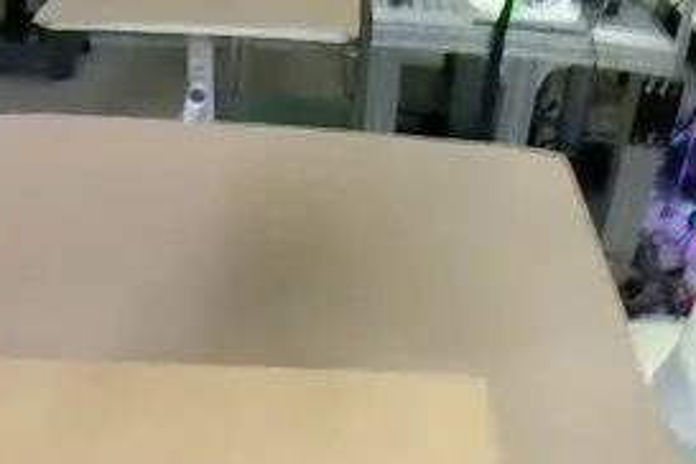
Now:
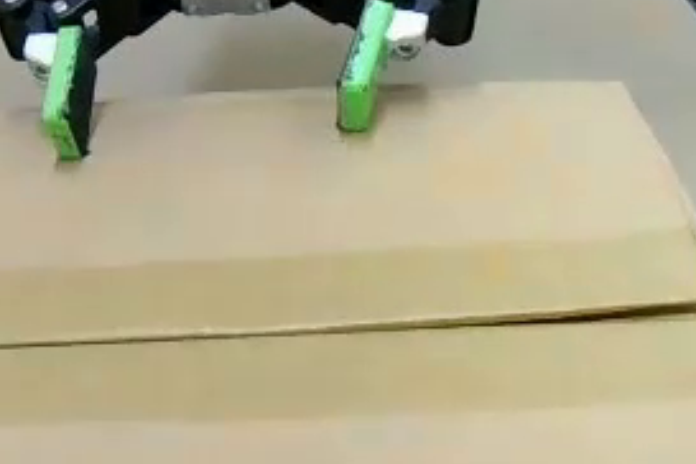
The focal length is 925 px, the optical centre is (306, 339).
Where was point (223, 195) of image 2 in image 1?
[226, 461]
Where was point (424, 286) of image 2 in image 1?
out of view
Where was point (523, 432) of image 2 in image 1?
out of view
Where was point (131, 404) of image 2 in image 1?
out of view
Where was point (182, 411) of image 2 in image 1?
out of view
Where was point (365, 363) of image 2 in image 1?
out of view
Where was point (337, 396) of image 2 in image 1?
out of view
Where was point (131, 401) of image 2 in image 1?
out of view
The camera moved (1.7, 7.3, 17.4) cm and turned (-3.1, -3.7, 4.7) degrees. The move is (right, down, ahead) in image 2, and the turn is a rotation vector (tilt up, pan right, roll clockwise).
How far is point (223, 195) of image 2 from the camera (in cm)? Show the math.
Match in image 1: (226, 461)
Lens distortion: small
Without the rotation = (226, 461) rotated by (3.1, 3.7, -4.7) degrees = (294, 414)
Parallax in y = 414 − 195 = 219 px
Pixels from centre = 414 − 339 = 75 px
Depth = (focal length × move down − pixels from centre × move ahead) / parallax = (925 × 7.3 − 75 × 17.4) / 219 = (6752.5 − 1305) / 219 = 5447.5 / 219 = 24.9 cm
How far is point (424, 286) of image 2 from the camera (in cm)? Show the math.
Match in image 1: out of view, so can't triangulate
Depth ≈ 21.1 cm
